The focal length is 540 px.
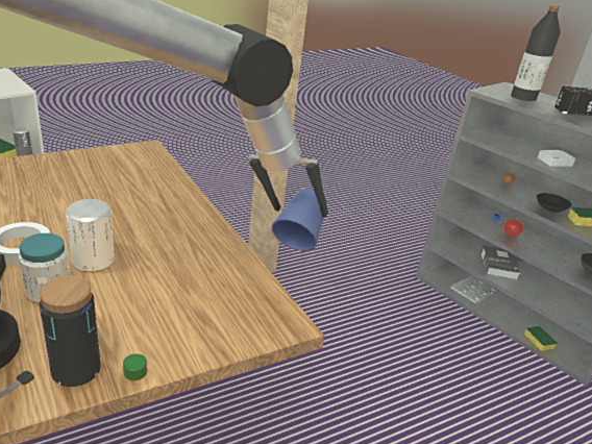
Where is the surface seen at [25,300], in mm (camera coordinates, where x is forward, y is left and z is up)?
(830, 435, -127)

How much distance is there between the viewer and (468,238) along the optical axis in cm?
248.9

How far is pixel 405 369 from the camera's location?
198.9cm

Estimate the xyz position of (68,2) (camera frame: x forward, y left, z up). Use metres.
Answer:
(0.554, 0.241, 0.233)

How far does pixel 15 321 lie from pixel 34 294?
7.9 cm

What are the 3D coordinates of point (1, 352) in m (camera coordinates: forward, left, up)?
(0.694, 0.398, -0.177)

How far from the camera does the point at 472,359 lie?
6.838 ft

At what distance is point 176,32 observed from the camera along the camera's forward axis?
63.6cm

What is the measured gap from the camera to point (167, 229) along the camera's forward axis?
3.481 feet

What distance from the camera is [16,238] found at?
3.192 ft

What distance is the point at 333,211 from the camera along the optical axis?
2.95 meters

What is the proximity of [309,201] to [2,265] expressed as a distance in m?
0.54

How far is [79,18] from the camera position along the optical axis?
1.867 ft

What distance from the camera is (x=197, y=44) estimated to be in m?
0.66

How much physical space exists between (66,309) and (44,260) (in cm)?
19.8
